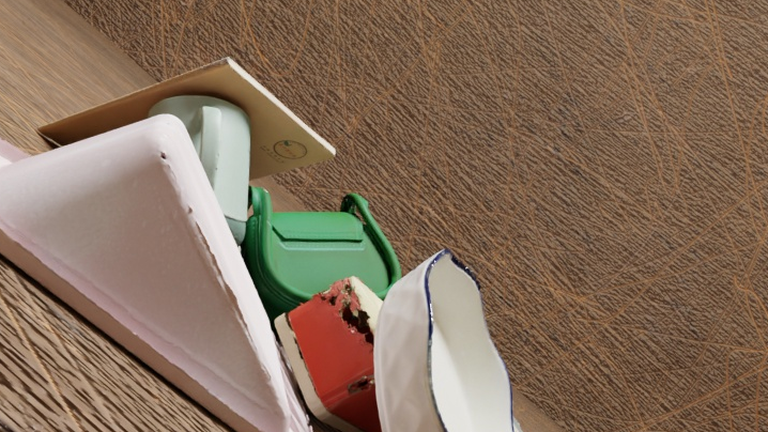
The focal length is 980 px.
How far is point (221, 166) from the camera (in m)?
0.709
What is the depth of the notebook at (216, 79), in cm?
82.6
